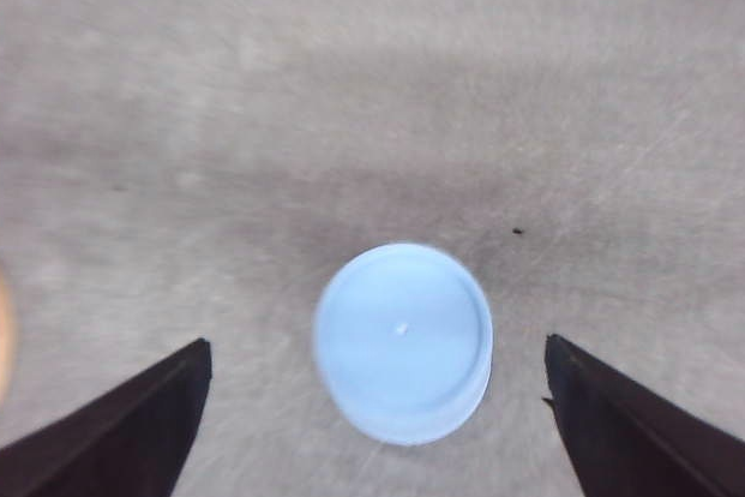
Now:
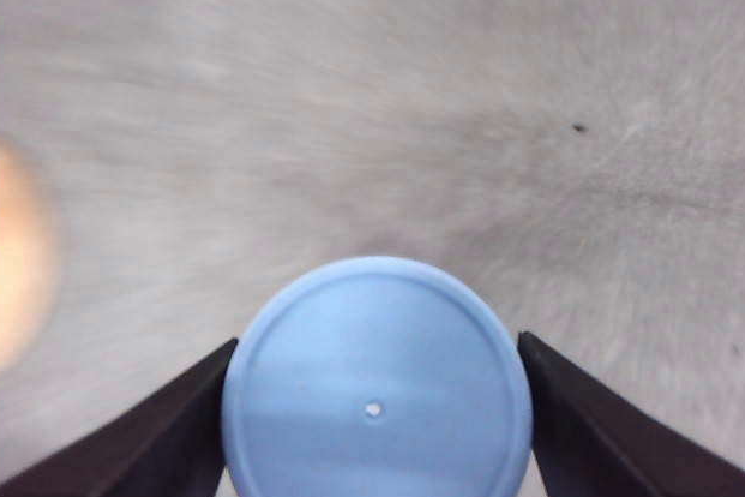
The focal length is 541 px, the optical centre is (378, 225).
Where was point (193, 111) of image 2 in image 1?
[174, 214]
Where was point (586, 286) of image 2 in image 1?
[531, 370]
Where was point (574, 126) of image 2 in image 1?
[513, 230]
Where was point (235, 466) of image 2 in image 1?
moved
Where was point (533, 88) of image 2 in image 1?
[478, 197]
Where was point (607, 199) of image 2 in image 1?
[545, 293]
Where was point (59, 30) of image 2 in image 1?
[45, 139]
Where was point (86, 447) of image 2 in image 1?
on the gripper
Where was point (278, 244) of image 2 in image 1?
[253, 337]
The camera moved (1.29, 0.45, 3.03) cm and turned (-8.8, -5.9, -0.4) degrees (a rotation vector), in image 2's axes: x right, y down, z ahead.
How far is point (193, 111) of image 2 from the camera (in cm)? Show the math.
In image 1: (174, 214)
Lens distortion: small
Without the rotation = (174, 214) rotated by (8.8, 5.9, 0.4) degrees = (233, 130)
Shift in x = 233 - 193 = 40 px
Pixels from centre = 233 - 378 = -145 px
Depth = (focal length * move right - pixels from centre * move ahead) / shift = (541 * 1.29 - (-145) * 3.03) / 40 = (697.89 - (-439.35)) / 40 = 1137.24 / 40 = 28.4 cm
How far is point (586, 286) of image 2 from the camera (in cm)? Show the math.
In image 1: (531, 370)
Lens distortion: small
Without the rotation = (531, 370) rotated by (8.8, 5.9, 0.4) degrees = (587, 288)
Shift in y = 288 - 286 = 2 px, too small to triangulate
Estimated depth ≈ 23.8 cm
